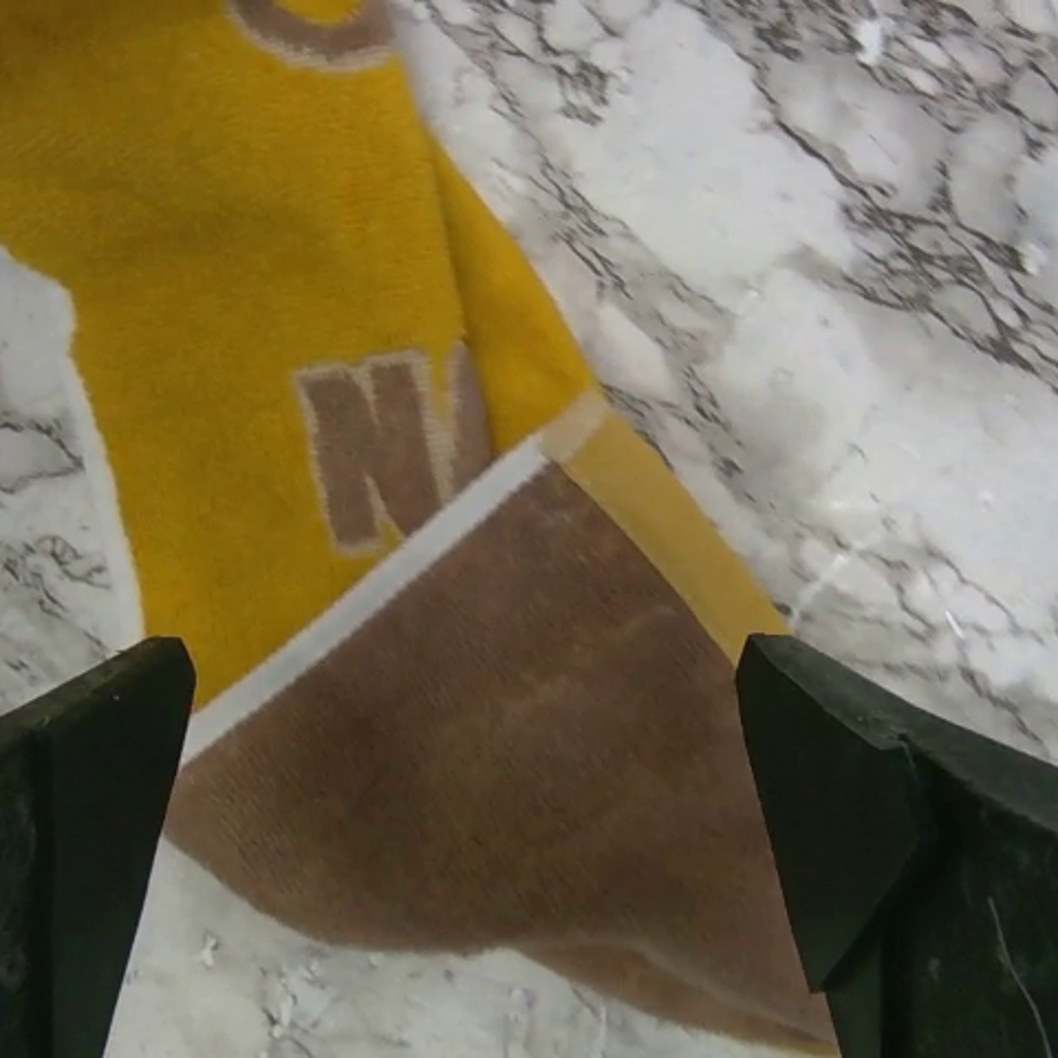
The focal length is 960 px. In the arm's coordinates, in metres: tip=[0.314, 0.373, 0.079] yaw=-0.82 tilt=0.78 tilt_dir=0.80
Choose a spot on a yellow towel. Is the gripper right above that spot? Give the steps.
Yellow towel: at (195, 159)
Spot straight below the gripper: (480, 617)
Error right in the image ≈ -0.052 m
Error up in the image ≈ 0.085 m
Image right, in the arm's axes = (cos(yaw), sin(yaw)) = (cos(-0.82), sin(-0.82)) = (0.682, -0.731)
Image up, in the arm's axes = (-sin(yaw), cos(yaw)) = (0.731, 0.682)
Move = error right · image right + error up · image up = -0.052 · (0.682, -0.731) + 0.085 · (0.731, 0.682) = (0.027, 0.096) m
New position = tip + move = (0.314, 0.373) + (0.027, 0.096) = (0.341, 0.469) m
Length of the move = √(0.027² + 0.096²) = 0.100 m
Lined up (within 0.02 m)? 0.100 ≥ 0.02, so no
